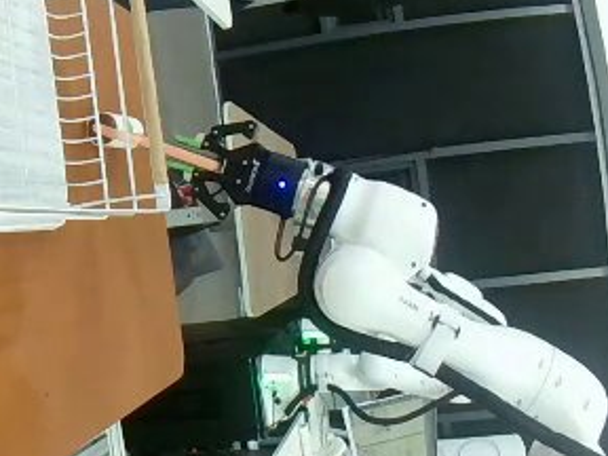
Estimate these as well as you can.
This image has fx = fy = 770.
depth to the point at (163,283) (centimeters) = 117
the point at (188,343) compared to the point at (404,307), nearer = point at (404,307)
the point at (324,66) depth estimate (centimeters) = 378
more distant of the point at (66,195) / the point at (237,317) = point at (237,317)
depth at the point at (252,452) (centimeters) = 202
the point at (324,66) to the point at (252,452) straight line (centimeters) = 227
